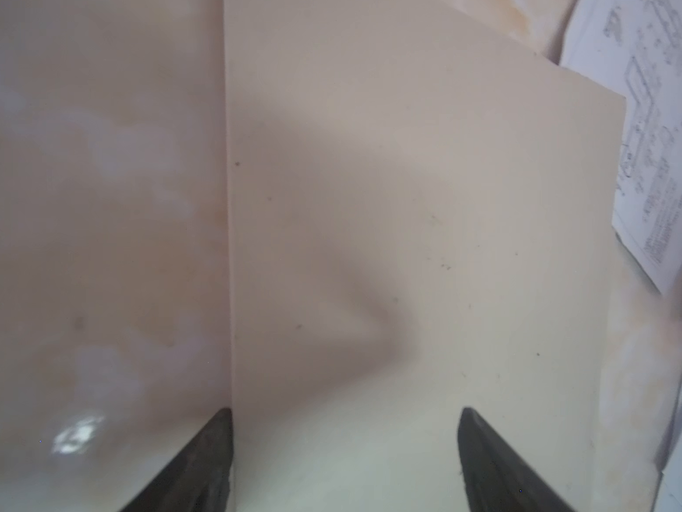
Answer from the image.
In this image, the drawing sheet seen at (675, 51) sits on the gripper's right.
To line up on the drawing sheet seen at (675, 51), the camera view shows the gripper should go up.
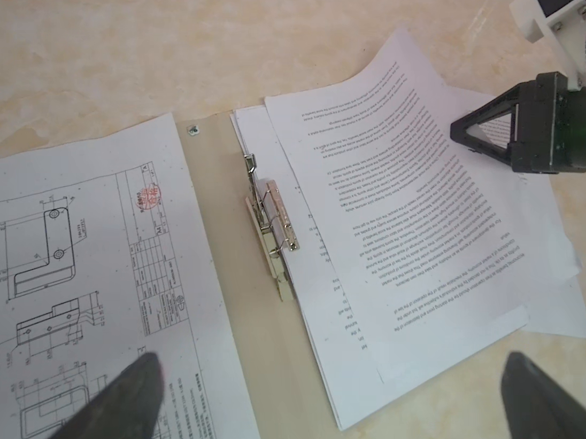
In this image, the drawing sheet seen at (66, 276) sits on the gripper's left.
